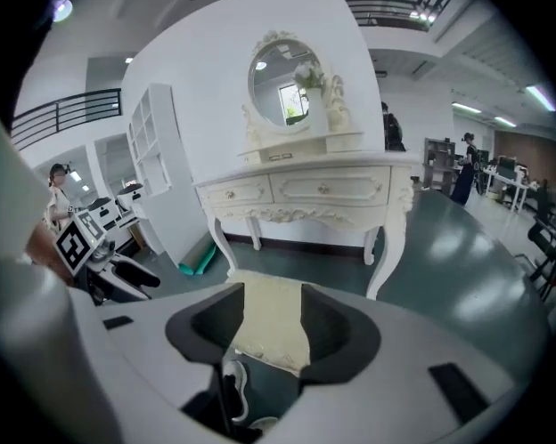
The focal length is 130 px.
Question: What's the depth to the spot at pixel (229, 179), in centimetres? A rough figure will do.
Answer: around 55 cm

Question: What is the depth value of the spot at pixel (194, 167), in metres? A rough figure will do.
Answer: around 1.12 m

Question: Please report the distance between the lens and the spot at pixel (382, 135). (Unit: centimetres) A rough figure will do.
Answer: around 52 cm

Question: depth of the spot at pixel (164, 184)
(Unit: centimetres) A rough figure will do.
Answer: around 142 cm

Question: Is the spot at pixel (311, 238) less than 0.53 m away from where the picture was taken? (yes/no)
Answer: no

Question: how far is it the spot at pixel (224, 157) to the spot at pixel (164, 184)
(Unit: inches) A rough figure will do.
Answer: around 47 in

